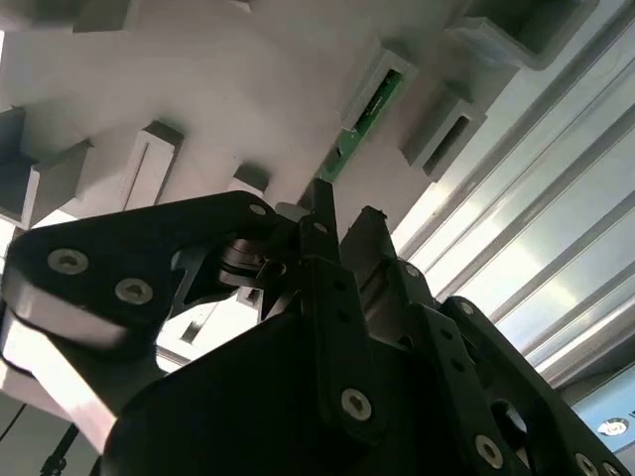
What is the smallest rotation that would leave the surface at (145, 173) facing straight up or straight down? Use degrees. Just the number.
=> 6
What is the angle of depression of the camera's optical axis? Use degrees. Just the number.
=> 60
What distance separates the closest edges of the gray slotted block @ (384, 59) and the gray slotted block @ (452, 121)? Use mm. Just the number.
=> 21
